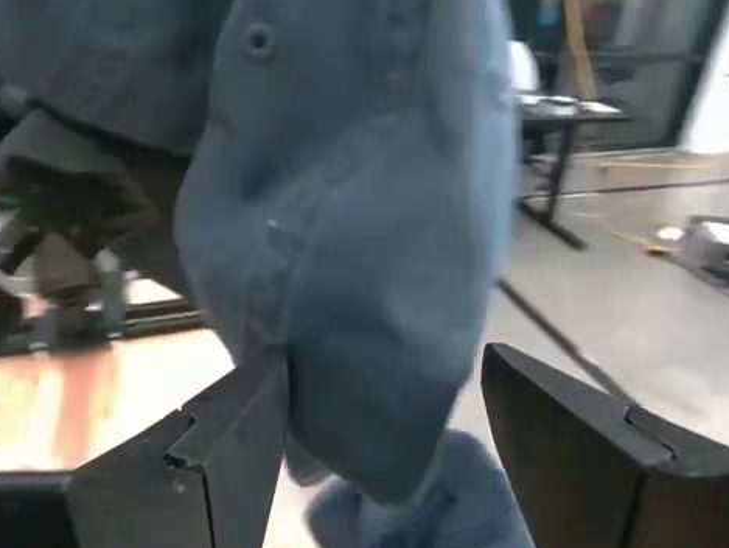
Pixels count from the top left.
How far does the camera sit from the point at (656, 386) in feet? 6.8 feet.
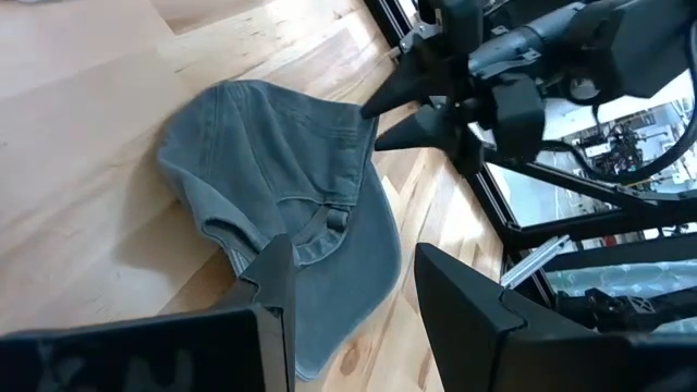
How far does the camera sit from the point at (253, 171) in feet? 0.9 feet.
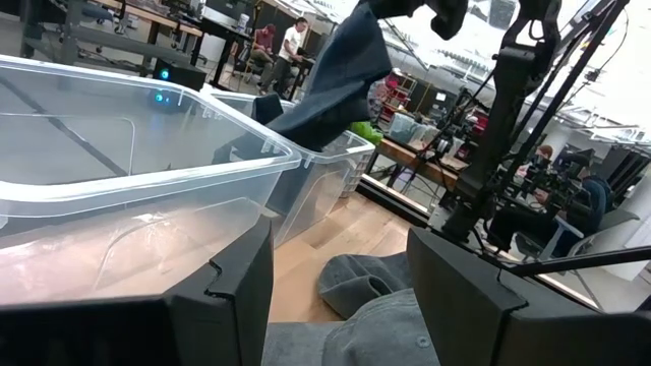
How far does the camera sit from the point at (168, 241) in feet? 0.8 feet.
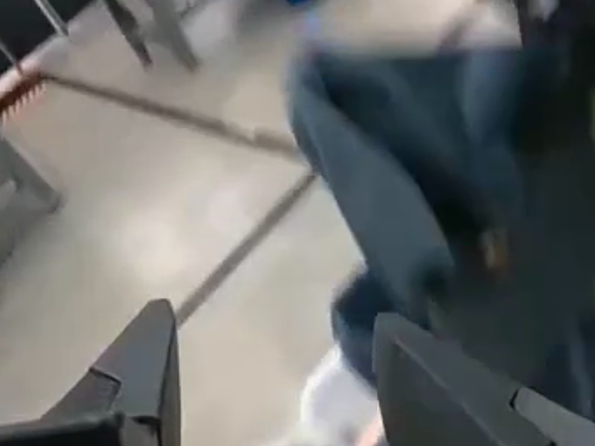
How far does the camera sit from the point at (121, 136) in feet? 9.9 feet.
